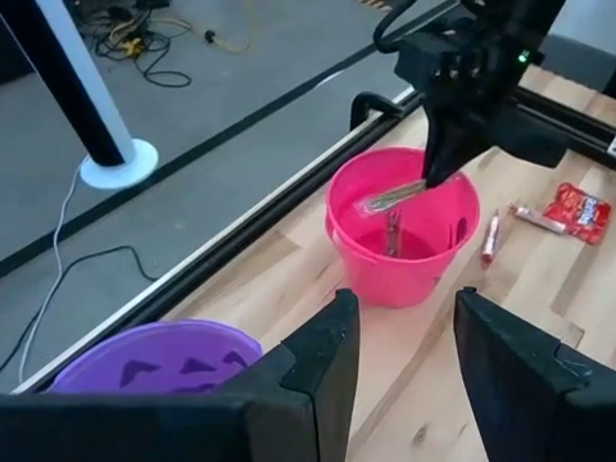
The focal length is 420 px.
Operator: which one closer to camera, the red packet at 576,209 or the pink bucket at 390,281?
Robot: pink bucket
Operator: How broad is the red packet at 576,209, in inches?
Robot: 2.8
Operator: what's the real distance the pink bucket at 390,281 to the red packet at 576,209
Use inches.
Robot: 12.2
